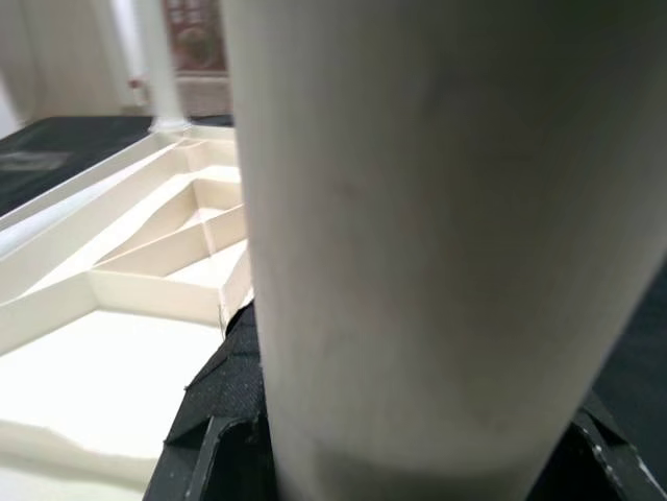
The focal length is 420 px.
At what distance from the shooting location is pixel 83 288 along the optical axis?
0.828ft

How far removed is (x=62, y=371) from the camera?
0.221 m

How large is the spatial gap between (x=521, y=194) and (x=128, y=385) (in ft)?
0.727

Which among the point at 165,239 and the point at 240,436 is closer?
the point at 240,436

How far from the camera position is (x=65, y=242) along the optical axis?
0.302m

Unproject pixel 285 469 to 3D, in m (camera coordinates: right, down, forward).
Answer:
(-0.007, 0.035, 0.065)

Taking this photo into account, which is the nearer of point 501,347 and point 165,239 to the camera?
point 501,347

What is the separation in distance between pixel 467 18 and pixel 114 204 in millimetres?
361

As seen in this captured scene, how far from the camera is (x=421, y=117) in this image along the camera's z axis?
4.8 centimetres

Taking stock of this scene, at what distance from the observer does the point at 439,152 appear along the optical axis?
49 millimetres

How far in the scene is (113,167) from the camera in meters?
0.383

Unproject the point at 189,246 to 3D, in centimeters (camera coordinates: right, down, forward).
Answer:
(-9.9, 0.1, 29.2)

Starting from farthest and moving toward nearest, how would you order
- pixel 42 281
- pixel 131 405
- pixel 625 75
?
pixel 42 281 → pixel 131 405 → pixel 625 75

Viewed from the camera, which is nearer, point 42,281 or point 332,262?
point 332,262

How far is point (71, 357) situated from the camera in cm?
22.8

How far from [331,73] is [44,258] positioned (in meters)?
0.311

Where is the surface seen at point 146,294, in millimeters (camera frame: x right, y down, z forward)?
(-112, 29, 252)

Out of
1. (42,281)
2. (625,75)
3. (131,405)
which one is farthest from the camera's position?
(42,281)

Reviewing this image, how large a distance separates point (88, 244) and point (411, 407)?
1.066 feet

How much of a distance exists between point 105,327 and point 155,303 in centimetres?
3.1

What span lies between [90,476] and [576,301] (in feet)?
0.681

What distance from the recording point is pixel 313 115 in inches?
1.98

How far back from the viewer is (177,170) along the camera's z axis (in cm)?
42.3
